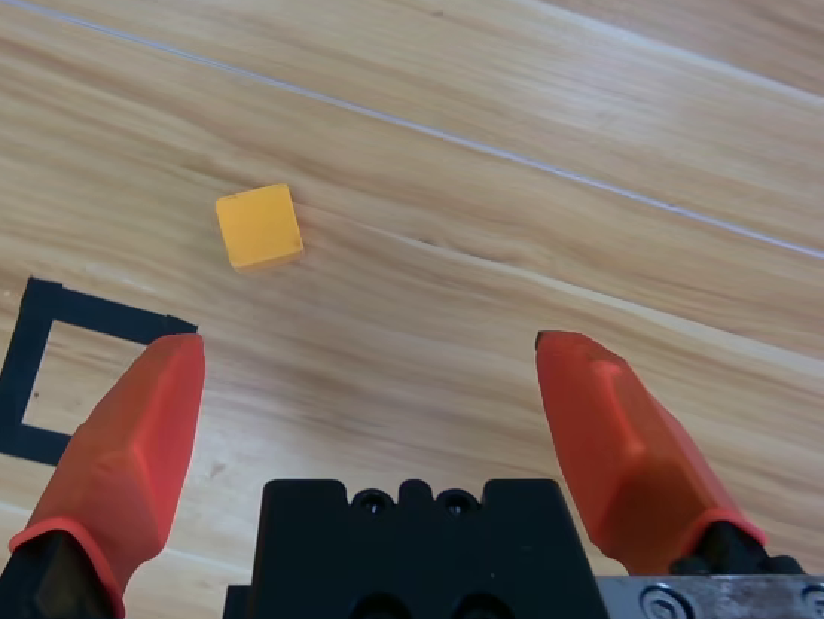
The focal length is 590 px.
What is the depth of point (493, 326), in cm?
35.6
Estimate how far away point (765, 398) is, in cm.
36.7
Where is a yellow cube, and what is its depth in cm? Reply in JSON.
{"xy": [256, 219], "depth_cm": 31.1}
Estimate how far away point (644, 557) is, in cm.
10.4
